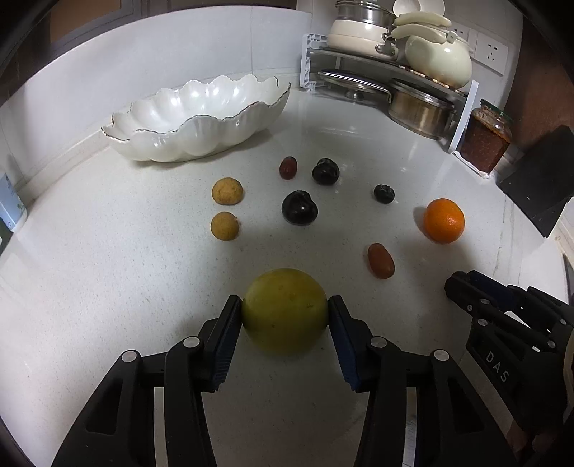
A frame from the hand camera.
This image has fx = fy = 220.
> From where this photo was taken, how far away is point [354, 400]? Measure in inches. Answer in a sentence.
The camera is separated from point [354, 400] by 4.0 in.
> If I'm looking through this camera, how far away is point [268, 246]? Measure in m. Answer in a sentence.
Relative to the camera, point [268, 246] sits at a depth of 0.169 m.
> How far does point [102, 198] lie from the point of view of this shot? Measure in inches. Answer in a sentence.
In this image, the depth of point [102, 198] is roughly 8.1 in.
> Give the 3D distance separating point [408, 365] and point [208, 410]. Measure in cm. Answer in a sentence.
The distance separating point [408, 365] and point [208, 410] is roughly 10.9 cm.
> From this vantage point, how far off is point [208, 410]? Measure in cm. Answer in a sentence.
Along the camera's viewing axis, point [208, 410] is 9.6 cm out.
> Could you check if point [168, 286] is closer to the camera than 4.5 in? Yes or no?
No.
